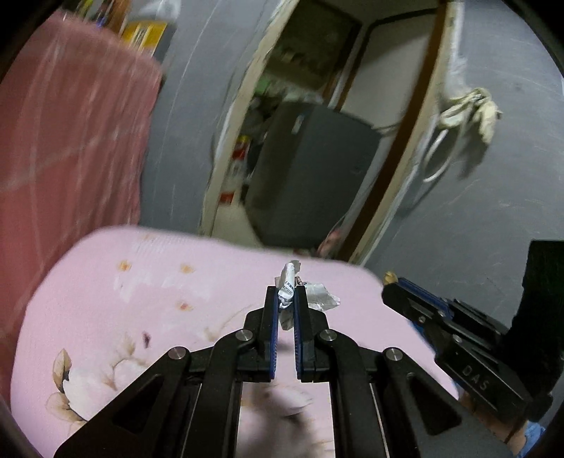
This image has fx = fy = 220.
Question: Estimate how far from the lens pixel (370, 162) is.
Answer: About 45.8 inches.

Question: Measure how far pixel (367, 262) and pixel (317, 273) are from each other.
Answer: About 31.8 inches.

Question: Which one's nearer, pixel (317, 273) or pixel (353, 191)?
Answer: Pixel (317, 273).

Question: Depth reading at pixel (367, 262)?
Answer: About 40.1 inches.

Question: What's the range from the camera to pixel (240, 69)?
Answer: About 17.4 inches.

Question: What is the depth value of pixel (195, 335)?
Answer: About 6.1 inches.

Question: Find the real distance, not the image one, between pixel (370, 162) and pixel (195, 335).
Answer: About 50.5 inches.

